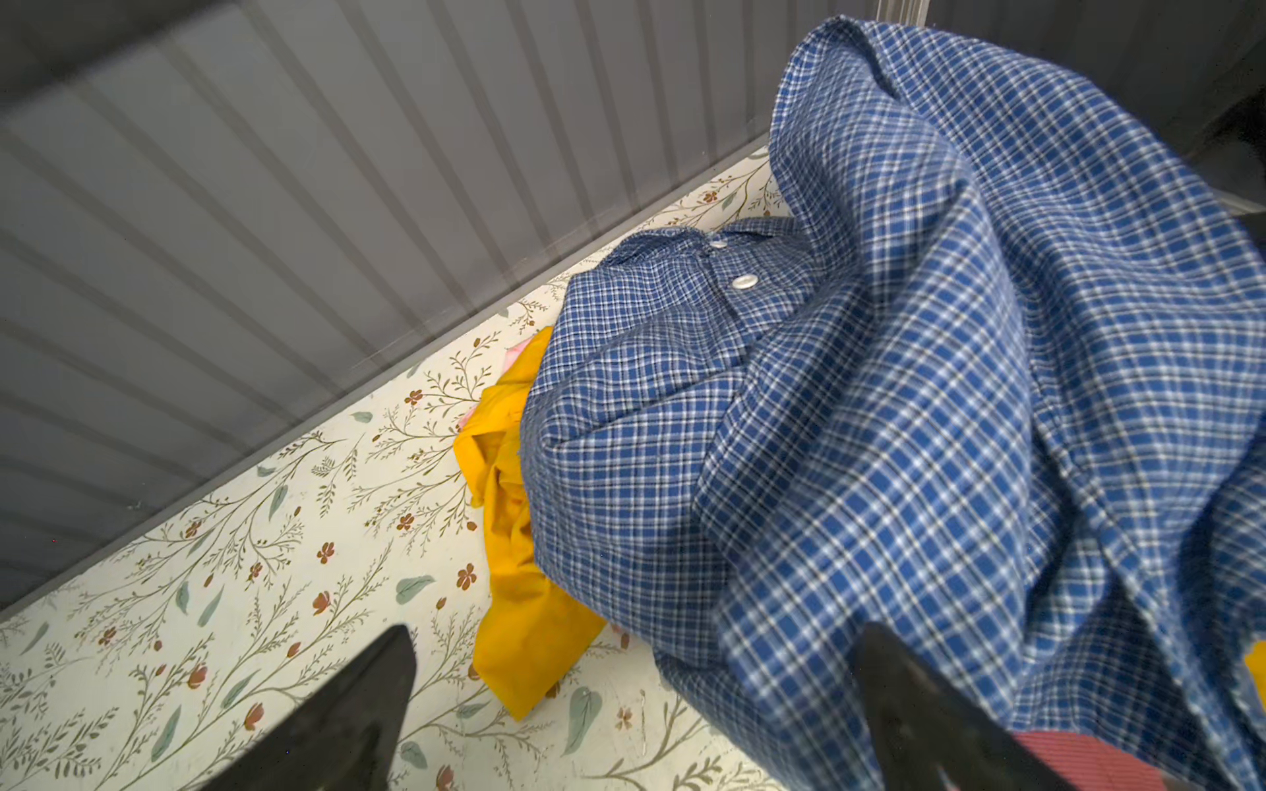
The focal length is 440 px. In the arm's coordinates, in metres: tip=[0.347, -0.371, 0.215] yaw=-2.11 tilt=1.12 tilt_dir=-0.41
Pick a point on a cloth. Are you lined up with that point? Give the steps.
Cloth: pixel (538, 627)
Going straight down, the gripper lands at: (719, 710)
Offset right in the image ≈ -0.105 m
Offset up in the image ≈ 0.042 m
Image right, in the arm's axes = (cos(yaw), sin(yaw)) = (cos(-2.11), sin(-2.11)) = (-0.513, -0.858)
Image up, in the arm's axes = (-sin(yaw), cos(yaw)) = (0.858, -0.513)
Move = offset right × image right + offset up × image up = -0.105 × (-0.513, -0.858) + 0.042 × (0.858, -0.513) = (0.090, 0.069) m
Target = tip + move = (0.347, -0.371) + (0.090, 0.069) = (0.437, -0.302) m
Distance to move = √(0.090² + 0.069²) = 0.113 m
Lined up (within 0.02 m)? 0.113 ≥ 0.02, so no
